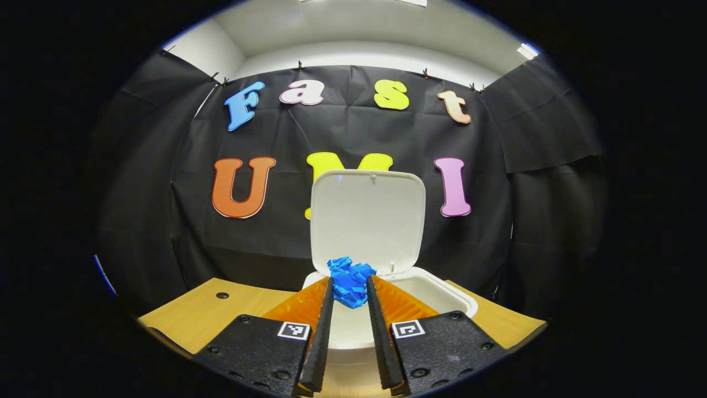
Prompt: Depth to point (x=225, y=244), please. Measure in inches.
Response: 22.3 in

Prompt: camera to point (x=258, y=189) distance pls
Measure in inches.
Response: 24.9 in

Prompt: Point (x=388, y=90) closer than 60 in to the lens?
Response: yes

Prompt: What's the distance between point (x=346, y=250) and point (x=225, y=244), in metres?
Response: 0.594 m

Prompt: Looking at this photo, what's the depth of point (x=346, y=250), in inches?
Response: 10.7 in

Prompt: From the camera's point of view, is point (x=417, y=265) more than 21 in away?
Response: yes

